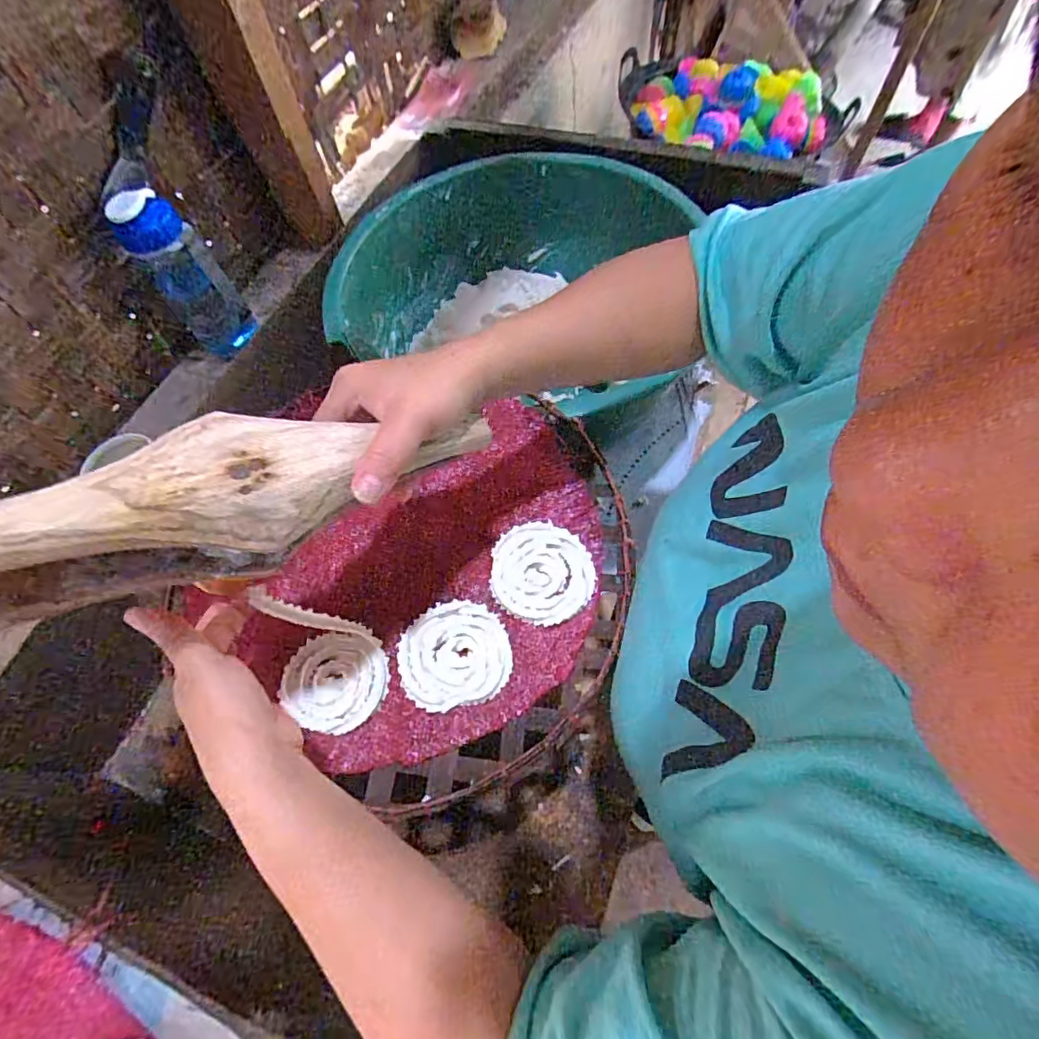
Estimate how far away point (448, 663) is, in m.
0.401
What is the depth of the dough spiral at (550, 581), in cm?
42.9
